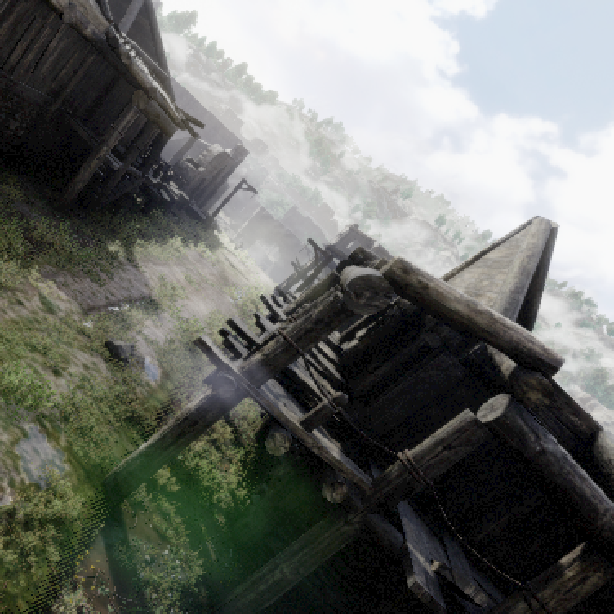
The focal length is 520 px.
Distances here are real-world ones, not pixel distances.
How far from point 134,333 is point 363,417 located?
247 inches

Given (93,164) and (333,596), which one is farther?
(93,164)

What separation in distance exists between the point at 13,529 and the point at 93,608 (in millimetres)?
1361

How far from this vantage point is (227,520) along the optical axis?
9763 millimetres

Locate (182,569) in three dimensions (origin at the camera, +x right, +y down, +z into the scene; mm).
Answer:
(-1893, 3934, 7704)

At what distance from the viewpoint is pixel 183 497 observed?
9.10 metres

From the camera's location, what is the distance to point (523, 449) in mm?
7029

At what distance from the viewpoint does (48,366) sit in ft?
27.9

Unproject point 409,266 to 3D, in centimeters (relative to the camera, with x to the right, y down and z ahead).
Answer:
(132, -54, 722)

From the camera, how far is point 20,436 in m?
6.57

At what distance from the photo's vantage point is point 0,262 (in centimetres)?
988

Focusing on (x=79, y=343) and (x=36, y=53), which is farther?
(x=36, y=53)

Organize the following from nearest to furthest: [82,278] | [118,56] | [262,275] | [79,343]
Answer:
[79,343], [82,278], [118,56], [262,275]

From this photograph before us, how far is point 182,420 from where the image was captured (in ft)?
23.9

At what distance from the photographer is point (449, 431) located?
7.15m

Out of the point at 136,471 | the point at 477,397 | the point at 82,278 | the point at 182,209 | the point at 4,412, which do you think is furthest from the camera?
the point at 182,209

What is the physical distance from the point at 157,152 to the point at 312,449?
16.7 m

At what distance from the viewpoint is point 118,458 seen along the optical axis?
8.19m

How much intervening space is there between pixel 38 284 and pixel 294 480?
6.51 m

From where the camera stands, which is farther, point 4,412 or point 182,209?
point 182,209

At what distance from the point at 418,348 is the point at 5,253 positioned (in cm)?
899

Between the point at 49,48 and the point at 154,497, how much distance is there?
12.3 m

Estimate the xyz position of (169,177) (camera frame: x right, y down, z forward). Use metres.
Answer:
(-6.91, -6.46, 25.22)
